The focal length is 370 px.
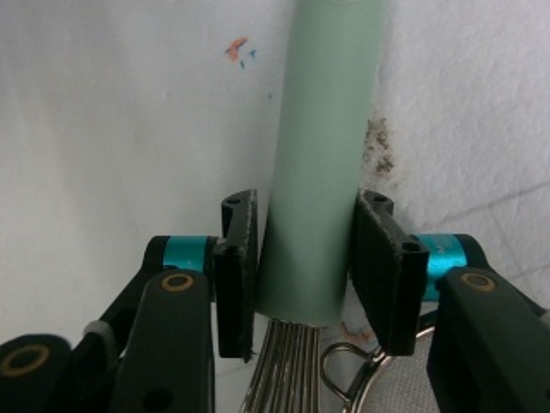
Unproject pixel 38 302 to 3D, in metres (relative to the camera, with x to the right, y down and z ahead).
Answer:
(-0.086, 0.035, 0.133)

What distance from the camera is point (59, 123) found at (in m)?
0.139

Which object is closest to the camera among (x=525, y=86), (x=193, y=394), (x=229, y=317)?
(x=193, y=394)

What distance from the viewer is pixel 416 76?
11.2 cm

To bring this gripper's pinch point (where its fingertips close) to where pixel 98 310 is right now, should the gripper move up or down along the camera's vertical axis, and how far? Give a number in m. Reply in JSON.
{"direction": "down", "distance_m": 0.030}

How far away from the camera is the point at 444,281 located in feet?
0.214

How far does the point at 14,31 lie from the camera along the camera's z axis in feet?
0.487

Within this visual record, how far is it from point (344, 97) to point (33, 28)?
0.133m

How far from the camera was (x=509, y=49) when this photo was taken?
10.8cm

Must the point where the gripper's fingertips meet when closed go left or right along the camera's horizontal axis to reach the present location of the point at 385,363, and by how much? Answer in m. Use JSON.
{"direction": "right", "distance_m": 0.025}

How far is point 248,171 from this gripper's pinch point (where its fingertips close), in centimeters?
2.4

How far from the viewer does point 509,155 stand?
0.105 metres

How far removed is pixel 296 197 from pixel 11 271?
4.72 inches

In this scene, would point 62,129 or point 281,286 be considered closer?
point 281,286

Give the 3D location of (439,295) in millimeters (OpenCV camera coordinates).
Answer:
(31, 17, 70)

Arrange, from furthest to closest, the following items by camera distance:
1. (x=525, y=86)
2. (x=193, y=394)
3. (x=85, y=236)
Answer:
(x=85, y=236), (x=525, y=86), (x=193, y=394)

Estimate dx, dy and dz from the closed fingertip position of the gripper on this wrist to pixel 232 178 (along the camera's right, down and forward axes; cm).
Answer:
(-1.9, -1.6, 0.9)

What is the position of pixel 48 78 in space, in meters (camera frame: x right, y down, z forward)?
(-0.088, -0.050, 0.142)

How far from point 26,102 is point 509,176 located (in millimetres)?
170

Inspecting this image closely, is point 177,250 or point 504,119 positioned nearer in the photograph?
point 177,250

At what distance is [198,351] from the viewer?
49mm

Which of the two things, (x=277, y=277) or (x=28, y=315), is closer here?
(x=277, y=277)

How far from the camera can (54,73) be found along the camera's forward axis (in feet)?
0.465

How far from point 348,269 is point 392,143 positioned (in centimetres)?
4.4

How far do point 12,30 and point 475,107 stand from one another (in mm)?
175

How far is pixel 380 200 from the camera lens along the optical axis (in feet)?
0.292

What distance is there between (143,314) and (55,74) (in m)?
0.126
